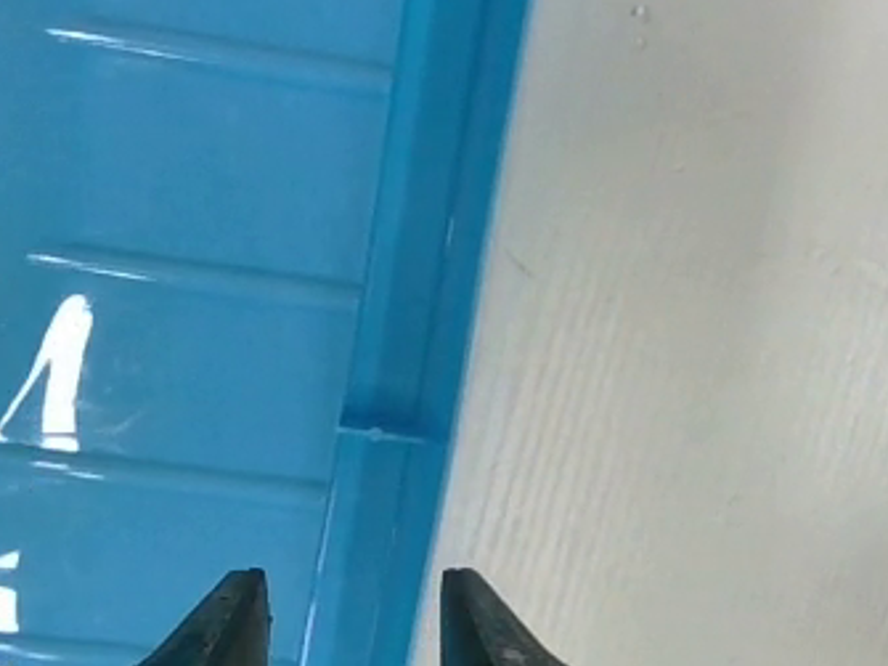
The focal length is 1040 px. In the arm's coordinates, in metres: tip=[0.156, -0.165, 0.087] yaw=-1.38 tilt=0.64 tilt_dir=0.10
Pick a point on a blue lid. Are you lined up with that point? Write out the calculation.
Blue lid: pixel (33, 173)
Going straight down, the gripper lands at: (328, 474)
Gap right in the picture ≈ -0.056 m
Gap up in the picture ≈ 0.061 m
Picture right, in the arm's axes = (cos(yaw), sin(yaw)) = (cos(-1.38), sin(-1.38)) = (0.190, -0.982)
Picture up, in the arm's axes = (-sin(yaw), cos(yaw)) = (0.982, 0.190)
Move = gap right × picture right + gap up × picture up = -0.056 × (0.190, -0.982) + 0.061 × (0.982, 0.190) = (0.049, 0.067) m
Goal = tip + move = (0.156, -0.165) + (0.049, 0.067) = (0.205, -0.098) m
Length of the move = √(0.049² + 0.067²) = 0.083 m
Lined up (within 0.02 m)? 0.083 ≥ 0.02, so no
